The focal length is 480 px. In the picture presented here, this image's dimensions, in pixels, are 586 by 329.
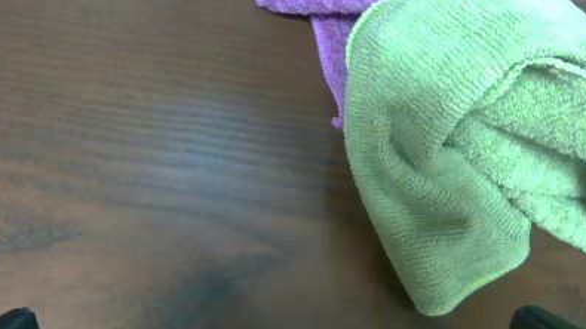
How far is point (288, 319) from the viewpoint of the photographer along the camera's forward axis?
0.183 meters

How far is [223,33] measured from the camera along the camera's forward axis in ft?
0.793

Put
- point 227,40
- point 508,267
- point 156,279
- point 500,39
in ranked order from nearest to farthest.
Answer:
1. point 500,39
2. point 156,279
3. point 508,267
4. point 227,40

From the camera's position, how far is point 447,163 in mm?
189

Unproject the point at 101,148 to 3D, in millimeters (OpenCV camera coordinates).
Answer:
(-80, -7, 198)

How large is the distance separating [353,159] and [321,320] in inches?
2.52

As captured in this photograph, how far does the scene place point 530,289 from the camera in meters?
0.213

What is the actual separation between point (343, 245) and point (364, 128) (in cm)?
5.3

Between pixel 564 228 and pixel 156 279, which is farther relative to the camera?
pixel 564 228

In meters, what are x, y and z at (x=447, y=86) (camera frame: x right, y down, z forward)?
(0.047, -0.024, 0.150)

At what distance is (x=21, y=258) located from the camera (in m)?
0.170

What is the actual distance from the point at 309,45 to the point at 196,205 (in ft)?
0.351

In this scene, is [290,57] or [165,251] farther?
[290,57]

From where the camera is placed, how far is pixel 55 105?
7.95 inches

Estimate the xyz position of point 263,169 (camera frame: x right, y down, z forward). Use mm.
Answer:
(-13, 2, 211)

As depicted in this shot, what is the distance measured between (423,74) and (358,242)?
0.081 m

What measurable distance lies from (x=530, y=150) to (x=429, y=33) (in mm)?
68

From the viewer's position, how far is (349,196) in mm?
215

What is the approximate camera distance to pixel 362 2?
0.232 meters

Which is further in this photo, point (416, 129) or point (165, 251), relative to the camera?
point (165, 251)

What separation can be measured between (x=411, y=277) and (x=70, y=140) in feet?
0.490

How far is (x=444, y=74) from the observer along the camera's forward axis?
15.0 cm

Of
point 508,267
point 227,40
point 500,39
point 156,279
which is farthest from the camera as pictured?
point 227,40
